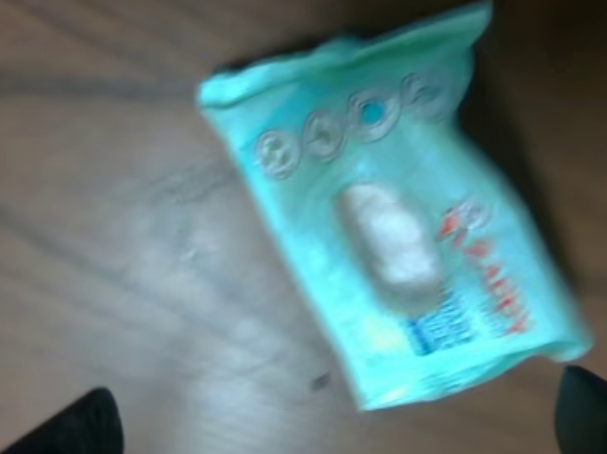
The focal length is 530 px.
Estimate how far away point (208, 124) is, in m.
0.17
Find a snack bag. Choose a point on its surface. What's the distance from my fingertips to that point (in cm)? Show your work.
Where the fingertips would meet: at (323, 426), depth ≈ 9.5 cm
Snack bag: at (400, 224), depth ≈ 15.2 cm
Ahead = object depth - fingertip depth = 15.2 - 9.5 = 5.7 cm
Right of the fingertips ≈ 2.2 cm
Down from the fingertips ≈ -3.7 cm
Total distance = sqrt(ahead^2 + right^2 + down^2) = sqrt(5.7^2 + 2.2^2 + (-3.7)^2) = 7.1 cm
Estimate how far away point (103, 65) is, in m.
0.17
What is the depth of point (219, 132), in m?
0.17
